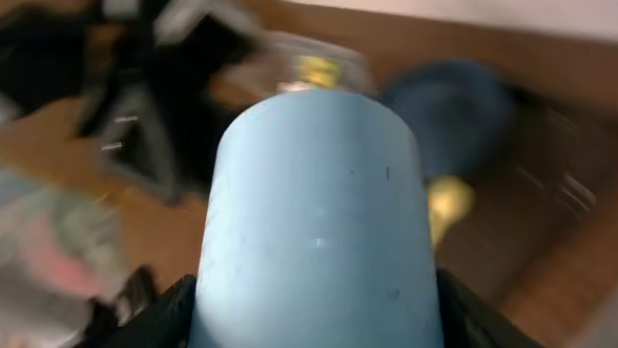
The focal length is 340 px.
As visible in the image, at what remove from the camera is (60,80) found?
24.7cm

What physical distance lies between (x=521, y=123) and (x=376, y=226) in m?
0.424

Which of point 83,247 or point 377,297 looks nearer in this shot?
point 377,297

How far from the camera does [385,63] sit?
24.35 inches

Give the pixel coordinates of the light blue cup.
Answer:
(315,201)

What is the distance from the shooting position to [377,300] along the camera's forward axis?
7.4 cm

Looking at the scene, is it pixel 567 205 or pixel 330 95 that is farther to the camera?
pixel 567 205

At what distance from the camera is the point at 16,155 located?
843 mm

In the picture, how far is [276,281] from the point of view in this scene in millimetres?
74

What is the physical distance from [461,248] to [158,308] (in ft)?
1.228

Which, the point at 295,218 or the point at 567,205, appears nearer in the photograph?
the point at 295,218

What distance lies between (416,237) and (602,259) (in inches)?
13.32

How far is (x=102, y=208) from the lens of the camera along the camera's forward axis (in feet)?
3.407

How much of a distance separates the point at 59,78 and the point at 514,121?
1.553 feet

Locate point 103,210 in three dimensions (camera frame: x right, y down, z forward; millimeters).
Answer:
(-635, 114, 1043)

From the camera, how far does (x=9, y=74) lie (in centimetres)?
23.3

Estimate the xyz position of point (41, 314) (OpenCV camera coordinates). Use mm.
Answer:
(-351, 185, 439)

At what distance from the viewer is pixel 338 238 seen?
3.05 inches
